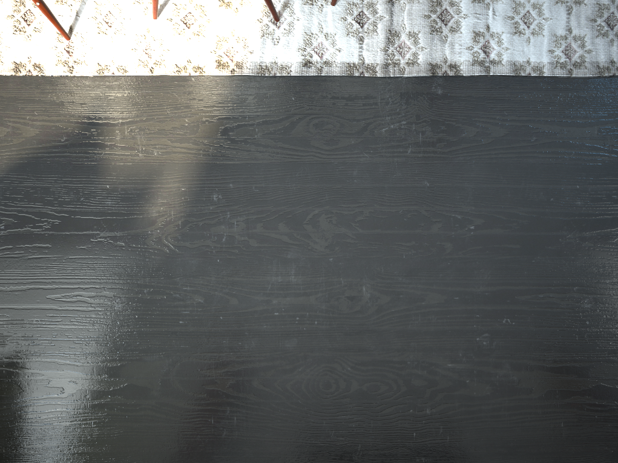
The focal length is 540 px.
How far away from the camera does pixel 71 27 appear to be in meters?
1.70

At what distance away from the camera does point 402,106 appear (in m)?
1.71

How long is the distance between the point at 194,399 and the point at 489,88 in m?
1.37

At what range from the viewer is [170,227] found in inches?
67.5

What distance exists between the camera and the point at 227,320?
1.71m

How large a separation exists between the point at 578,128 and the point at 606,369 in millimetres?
776

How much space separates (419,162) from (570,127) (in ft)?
1.62

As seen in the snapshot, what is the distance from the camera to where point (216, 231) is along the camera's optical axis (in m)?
1.71

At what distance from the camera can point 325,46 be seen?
67.3 inches

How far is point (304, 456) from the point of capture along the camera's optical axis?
5.62ft

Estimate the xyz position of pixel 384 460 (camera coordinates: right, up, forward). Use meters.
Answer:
(0.24, -0.73, 1.71)

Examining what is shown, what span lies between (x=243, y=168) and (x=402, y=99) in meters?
0.55

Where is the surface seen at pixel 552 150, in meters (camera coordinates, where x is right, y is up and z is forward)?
(0.78, 0.26, 1.71)

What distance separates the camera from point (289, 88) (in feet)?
5.62

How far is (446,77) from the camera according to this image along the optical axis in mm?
1713

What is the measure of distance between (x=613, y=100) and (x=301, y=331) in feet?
4.07

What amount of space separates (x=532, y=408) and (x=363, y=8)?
1.39 metres

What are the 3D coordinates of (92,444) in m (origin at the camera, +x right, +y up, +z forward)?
(-0.69, -0.68, 1.71)
